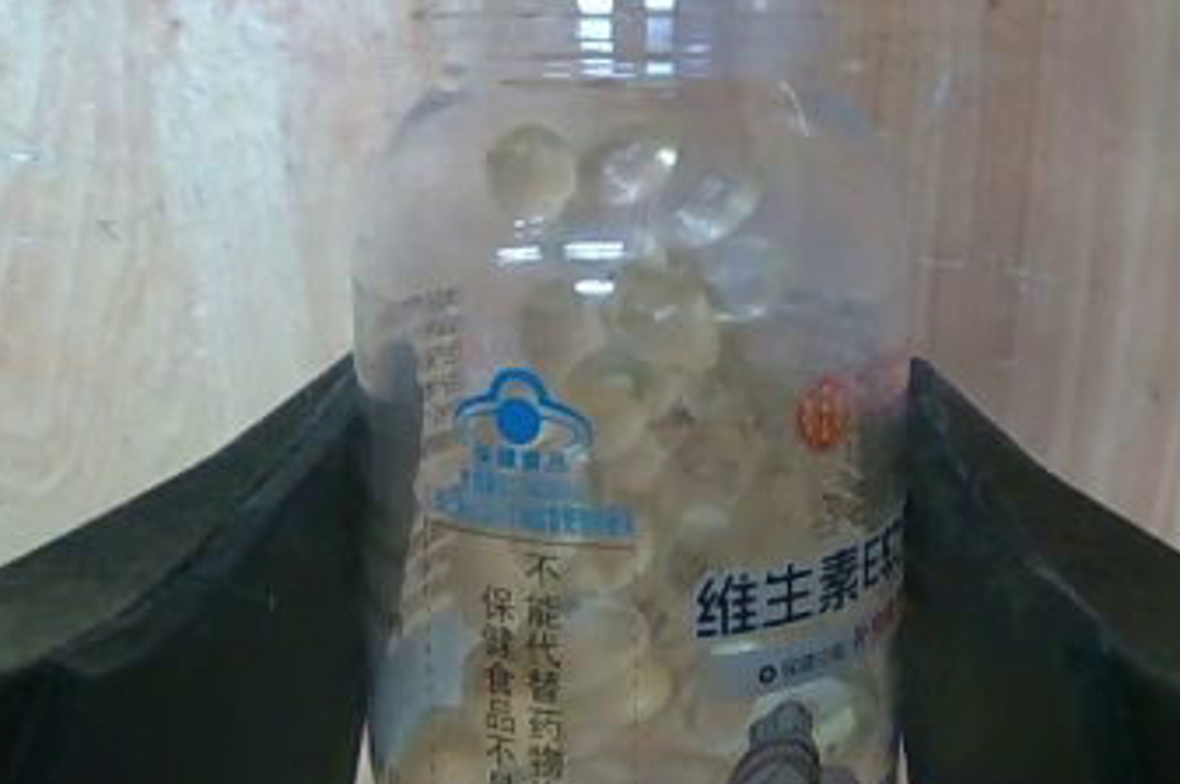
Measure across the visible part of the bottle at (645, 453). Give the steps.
True span ≈ 4.4 cm
Edges: (376, 453), (894, 453)
Span in the image = 894 - 376 = 518 px
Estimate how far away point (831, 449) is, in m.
0.11
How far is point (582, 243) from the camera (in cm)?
10.6
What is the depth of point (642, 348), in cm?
10.4
